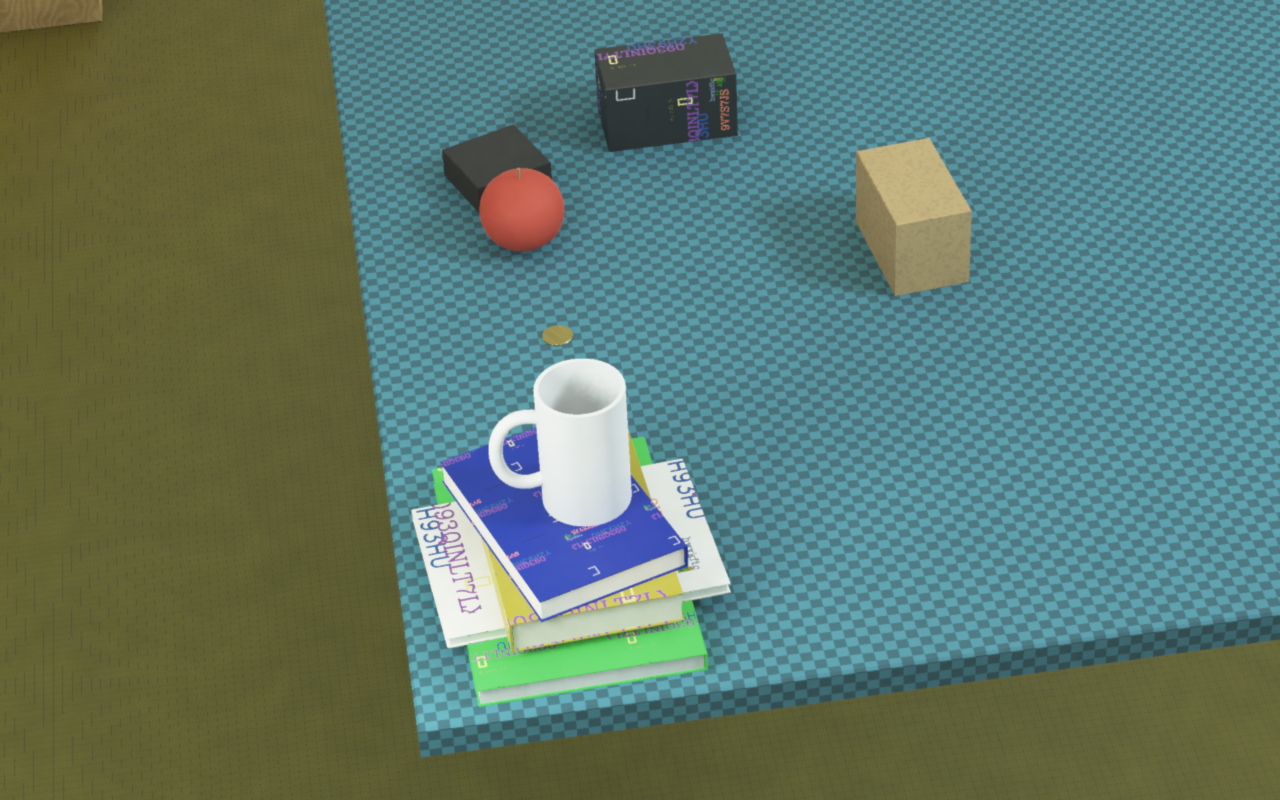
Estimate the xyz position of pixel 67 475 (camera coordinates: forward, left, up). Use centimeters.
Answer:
(368.1, 69.5, -9.2)

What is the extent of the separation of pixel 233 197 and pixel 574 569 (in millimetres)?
2028

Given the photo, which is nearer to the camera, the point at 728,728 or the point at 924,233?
the point at 924,233

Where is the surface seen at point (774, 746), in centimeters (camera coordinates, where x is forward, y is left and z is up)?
(329.1, -14.6, -37.6)

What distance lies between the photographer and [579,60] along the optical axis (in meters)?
2.816

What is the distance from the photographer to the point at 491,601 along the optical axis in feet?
7.313

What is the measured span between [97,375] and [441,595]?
5.536 ft

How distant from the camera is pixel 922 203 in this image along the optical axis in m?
2.499

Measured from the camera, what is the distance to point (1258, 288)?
2516mm

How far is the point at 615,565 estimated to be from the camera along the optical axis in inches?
85.95

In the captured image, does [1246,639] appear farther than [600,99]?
No

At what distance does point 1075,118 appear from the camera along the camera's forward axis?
8.899 ft

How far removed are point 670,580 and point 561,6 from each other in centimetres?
86.0

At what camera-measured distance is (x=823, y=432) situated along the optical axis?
2.399 meters

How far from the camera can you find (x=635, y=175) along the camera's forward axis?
2674mm

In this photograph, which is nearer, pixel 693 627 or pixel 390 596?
pixel 693 627

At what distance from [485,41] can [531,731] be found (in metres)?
0.879

